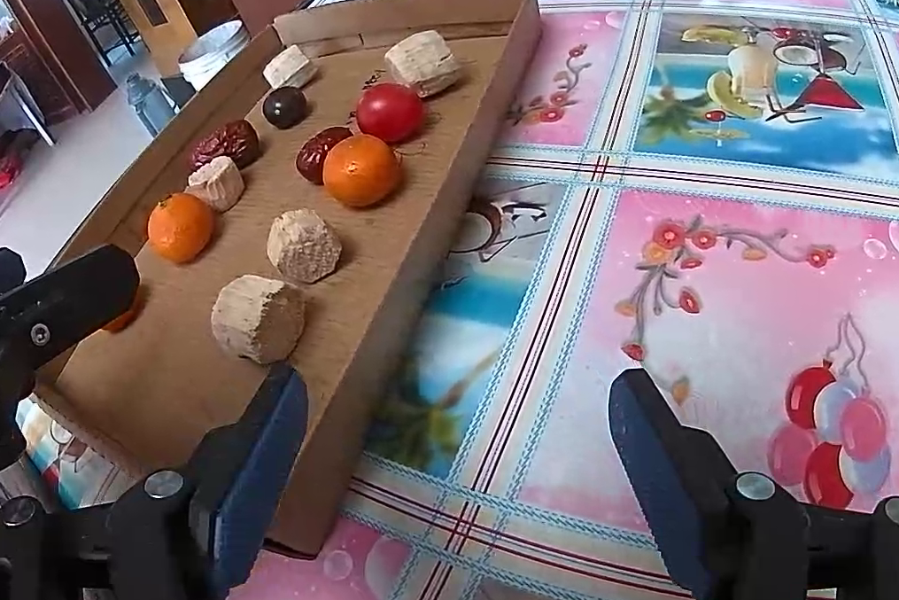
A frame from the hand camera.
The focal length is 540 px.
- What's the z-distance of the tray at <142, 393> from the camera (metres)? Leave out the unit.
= 0.204
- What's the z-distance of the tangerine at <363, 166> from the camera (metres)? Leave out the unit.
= 0.225
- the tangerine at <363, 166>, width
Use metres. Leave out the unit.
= 0.033
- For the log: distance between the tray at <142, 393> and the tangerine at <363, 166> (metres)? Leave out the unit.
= 0.142
